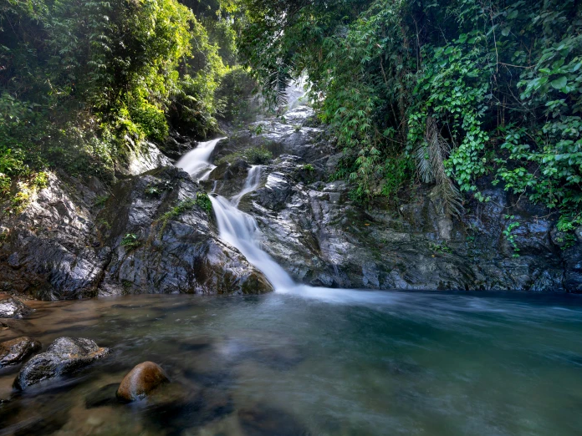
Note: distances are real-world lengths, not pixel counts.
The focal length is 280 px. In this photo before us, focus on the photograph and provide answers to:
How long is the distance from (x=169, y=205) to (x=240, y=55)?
197 inches

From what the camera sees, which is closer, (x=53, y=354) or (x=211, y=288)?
(x=53, y=354)

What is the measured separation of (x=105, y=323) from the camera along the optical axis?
4.21 meters

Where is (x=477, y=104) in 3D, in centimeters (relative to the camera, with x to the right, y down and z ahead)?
(467, -285, 730)

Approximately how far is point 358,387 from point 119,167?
372 inches

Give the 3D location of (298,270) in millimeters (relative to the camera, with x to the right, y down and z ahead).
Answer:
(185, 1335, 7225)

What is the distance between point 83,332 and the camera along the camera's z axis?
3860 mm

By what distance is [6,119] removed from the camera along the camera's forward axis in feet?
21.8

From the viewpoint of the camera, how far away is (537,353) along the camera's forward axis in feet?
11.8

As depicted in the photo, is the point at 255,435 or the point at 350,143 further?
the point at 350,143

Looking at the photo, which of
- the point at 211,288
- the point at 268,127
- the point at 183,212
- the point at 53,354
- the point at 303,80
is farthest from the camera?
the point at 268,127

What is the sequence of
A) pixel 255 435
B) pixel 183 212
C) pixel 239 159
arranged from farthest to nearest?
pixel 239 159 → pixel 183 212 → pixel 255 435

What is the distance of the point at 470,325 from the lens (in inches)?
182

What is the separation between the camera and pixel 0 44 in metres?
7.43

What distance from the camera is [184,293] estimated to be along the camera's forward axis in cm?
608

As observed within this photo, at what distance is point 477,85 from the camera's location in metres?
6.98

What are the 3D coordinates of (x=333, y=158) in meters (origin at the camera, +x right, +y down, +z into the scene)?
(1.83, -2.65, 12.54)

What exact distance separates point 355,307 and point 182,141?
13252mm

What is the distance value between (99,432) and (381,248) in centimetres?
706

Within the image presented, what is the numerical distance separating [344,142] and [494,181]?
15.2 ft

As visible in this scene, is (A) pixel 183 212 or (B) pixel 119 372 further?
(A) pixel 183 212

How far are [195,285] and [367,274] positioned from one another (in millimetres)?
4214

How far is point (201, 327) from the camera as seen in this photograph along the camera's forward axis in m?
4.17
